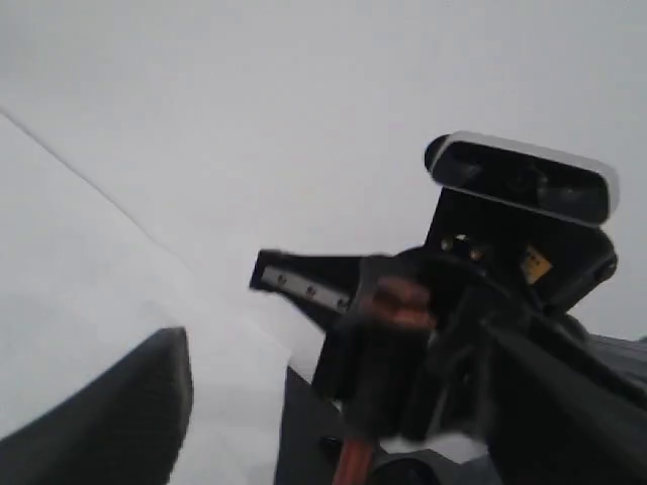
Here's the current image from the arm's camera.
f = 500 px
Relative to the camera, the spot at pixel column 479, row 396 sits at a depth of 4.4 inches.
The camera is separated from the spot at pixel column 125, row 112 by 26.3 inches.
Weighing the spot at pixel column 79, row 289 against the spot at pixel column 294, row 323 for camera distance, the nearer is the spot at pixel column 79, row 289.
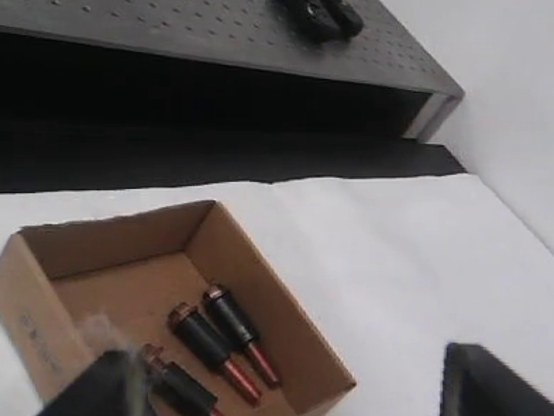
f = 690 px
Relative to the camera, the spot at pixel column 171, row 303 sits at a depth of 16.9 inches.
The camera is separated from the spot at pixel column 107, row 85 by 20.9 inches.
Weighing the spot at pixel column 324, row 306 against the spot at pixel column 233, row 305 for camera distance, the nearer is the spot at pixel column 233, row 305.
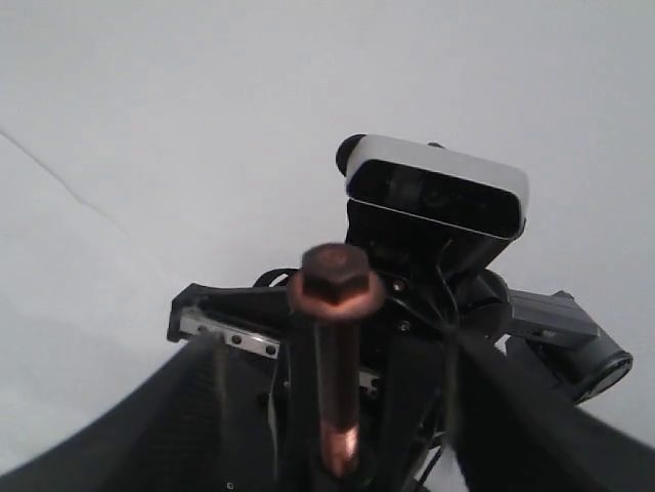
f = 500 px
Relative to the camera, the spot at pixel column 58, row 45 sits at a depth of 24.3 inches.
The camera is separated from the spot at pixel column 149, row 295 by 25.7 inches.
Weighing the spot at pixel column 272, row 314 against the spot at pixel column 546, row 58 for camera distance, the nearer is the spot at pixel column 272, row 314.
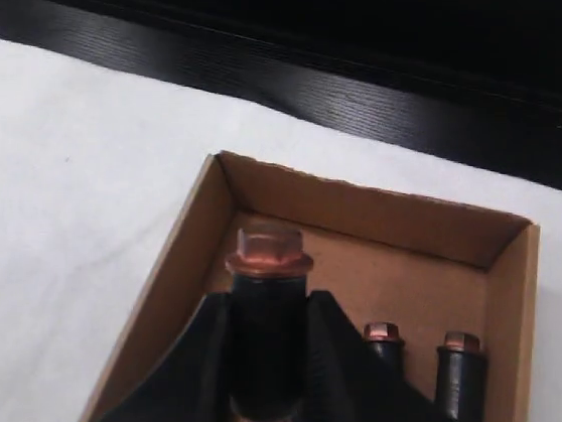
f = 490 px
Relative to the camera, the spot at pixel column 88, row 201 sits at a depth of 12.4 inches.
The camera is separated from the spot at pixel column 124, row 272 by 11.3 inches.
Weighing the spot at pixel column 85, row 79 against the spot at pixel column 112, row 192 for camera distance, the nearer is the spot at pixel column 112, row 192.
